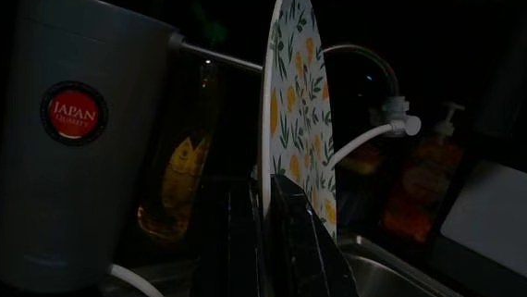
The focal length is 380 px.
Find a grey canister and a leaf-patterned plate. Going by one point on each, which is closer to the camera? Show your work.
Grey canister: at (90, 57), depth ≈ 26.6 cm
Leaf-patterned plate: at (303, 142), depth ≈ 18.6 cm
Compare the depths: 18.6 < 26.6
Closer to the camera: leaf-patterned plate
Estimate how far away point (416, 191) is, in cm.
70.2
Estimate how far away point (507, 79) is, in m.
0.839
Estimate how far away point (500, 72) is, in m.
0.843
